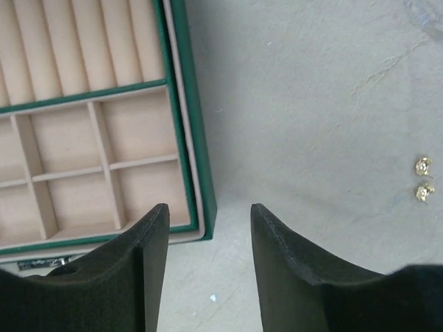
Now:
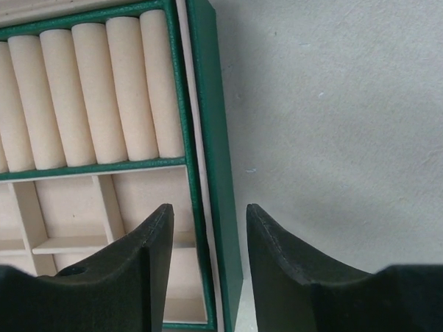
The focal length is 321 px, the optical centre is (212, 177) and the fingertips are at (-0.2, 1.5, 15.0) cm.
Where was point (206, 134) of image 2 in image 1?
[183, 66]
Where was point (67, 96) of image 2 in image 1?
[64, 33]
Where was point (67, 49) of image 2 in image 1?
out of view
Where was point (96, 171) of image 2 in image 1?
[91, 97]
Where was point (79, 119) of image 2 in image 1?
[74, 54]
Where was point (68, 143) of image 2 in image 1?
[64, 75]
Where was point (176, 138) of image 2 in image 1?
[159, 64]
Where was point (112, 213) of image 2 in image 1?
[104, 140]
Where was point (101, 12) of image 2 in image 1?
out of view
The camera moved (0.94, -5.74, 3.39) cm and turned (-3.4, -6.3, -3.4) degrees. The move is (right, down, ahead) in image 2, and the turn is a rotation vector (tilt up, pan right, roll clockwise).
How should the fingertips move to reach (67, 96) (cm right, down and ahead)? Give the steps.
Same point in image 1: (64, 33)
Lens distortion: small
With the camera's turn undone = (64, 33) rotated by (3.4, 6.3, 3.4) degrees = (110, 9)
Parallax in y = 9 - 96 = -87 px
Pixels from centre = 9 - 177 = -168 px
Depth = (focal length * move down - pixels from centre * move ahead) / parallax = (321 * (-5.74) - (-168) * 3.39) / (-87) = (-1842.54 - (-569.52)) / (-87) = -1273.02 / (-87) = 14.6 cm
Right of the camera = (x - centre x) * depth / focal length = (67 - 212) * 14.6 / 321 = -6.6 cm
Down from the camera = (y - centre y) * depth / focal length = (96 - 177) * 14.6 / 321 = -3.7 cm
From the fingertips = (right, down, depth) - fingertips = (-6.6, -3.7, 14.6) - (-0.2, 1.5, 15.0) = (-6.4, -5.2, -0.4) cm
Between the fingers? no
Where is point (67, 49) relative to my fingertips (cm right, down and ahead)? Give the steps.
Same point in image 1: out of view, so can't triangulate
Estimated depth ~ 14.3 cm
Right of the camera ~ -6.6 cm
Down from the camera ~ -5.8 cm
From the fingertips = (right, down, depth) - fingertips = (-6.6, -5.8, 14.3) - (-0.2, 1.5, 15.0) = (-6.4, -7.3, -0.7) cm
Between the fingers? no
